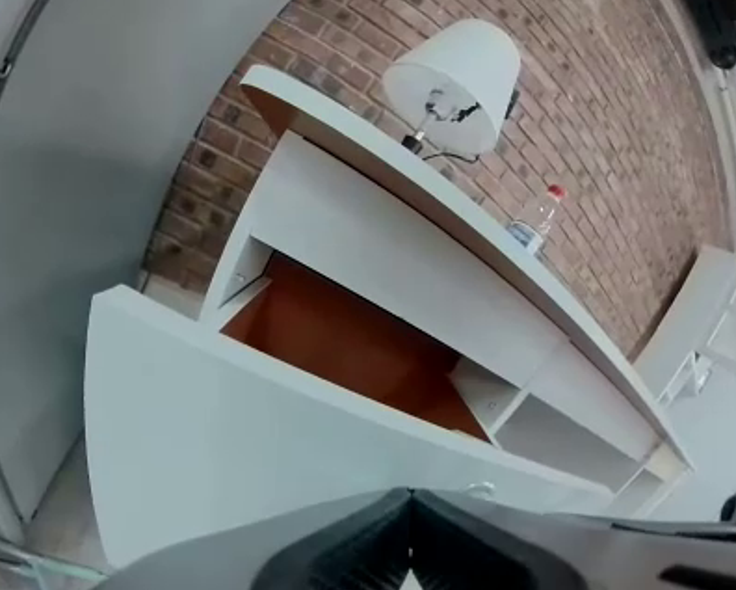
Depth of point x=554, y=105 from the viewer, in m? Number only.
0.749
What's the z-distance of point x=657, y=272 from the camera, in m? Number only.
1.088
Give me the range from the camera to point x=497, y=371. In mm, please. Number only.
260
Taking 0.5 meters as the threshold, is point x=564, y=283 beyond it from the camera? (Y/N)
Y.
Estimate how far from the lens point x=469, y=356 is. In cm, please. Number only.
25.2
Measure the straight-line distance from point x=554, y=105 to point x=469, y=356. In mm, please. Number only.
1000
